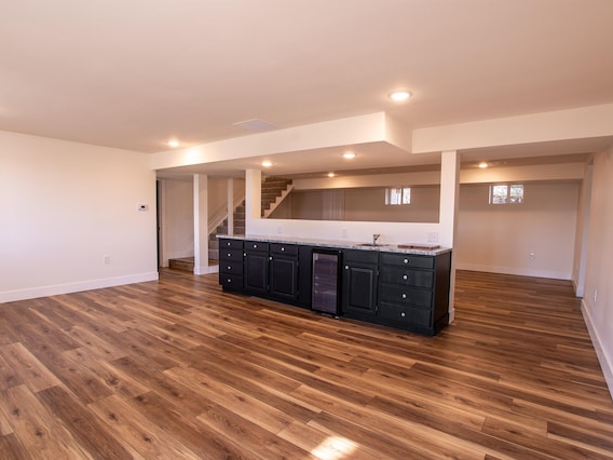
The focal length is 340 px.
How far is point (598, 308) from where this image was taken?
11.3 feet

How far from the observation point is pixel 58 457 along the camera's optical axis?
183cm

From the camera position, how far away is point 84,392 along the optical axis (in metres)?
2.46

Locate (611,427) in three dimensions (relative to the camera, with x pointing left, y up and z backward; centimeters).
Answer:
(-190, -123, -208)

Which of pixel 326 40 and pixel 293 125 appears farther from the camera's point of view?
pixel 293 125

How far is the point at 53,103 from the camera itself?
3328 millimetres

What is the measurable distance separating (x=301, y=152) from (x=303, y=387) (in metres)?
2.72

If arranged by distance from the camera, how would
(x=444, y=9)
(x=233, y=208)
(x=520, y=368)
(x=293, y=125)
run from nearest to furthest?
(x=444, y=9), (x=520, y=368), (x=293, y=125), (x=233, y=208)

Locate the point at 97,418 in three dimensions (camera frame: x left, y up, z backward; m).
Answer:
(1.32, -1.19, -2.16)

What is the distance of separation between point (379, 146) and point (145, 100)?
2.38 metres

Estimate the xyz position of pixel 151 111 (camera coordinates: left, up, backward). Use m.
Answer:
(1.61, 1.23, -3.55)

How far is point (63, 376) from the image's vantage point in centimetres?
270

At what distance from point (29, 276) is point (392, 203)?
734 centimetres

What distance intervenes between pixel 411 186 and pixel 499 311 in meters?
3.62

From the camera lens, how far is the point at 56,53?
228 cm

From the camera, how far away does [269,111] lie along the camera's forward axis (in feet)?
11.3

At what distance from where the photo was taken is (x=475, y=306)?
4.77 m

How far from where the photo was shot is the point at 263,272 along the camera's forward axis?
196 inches

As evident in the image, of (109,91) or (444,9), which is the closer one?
(444,9)

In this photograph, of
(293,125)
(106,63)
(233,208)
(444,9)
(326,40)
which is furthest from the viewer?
(233,208)

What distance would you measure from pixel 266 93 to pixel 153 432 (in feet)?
8.53

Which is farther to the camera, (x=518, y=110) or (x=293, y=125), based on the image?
(x=293, y=125)

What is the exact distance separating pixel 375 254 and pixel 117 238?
14.7 feet
